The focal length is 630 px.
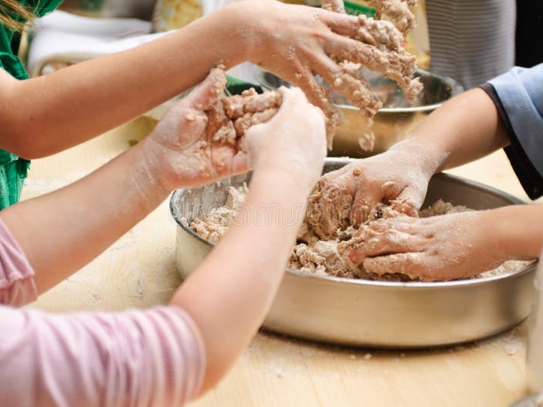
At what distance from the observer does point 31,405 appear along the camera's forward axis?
42 centimetres

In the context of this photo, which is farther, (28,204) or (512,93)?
(512,93)

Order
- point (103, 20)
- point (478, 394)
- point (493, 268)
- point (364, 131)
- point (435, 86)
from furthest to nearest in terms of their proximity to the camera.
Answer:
point (103, 20)
point (435, 86)
point (364, 131)
point (493, 268)
point (478, 394)

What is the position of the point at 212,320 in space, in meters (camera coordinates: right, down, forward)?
(-0.05, 0.09, 0.48)

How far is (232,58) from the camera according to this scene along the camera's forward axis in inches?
28.6

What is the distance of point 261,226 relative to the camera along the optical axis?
0.53 m

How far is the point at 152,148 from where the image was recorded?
719 millimetres

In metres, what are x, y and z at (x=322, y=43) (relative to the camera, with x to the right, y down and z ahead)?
(0.06, -0.18, 0.71)

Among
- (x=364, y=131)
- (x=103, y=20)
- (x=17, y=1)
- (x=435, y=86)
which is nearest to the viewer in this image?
(x=17, y=1)

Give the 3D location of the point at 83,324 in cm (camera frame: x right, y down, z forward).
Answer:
(-13, 9, 45)

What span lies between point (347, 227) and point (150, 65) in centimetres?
37

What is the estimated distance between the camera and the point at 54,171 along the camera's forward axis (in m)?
1.16

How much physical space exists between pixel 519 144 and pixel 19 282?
79cm

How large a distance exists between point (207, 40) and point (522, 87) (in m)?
0.57

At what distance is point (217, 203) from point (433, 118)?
1.28 feet

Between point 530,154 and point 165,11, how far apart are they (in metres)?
1.10

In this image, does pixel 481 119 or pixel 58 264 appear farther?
pixel 481 119

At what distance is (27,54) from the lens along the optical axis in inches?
64.6

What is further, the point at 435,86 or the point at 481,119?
the point at 435,86

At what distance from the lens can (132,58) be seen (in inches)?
30.0

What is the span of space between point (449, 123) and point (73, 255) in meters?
0.63

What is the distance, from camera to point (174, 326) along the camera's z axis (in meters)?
0.47

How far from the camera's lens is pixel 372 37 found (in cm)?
71
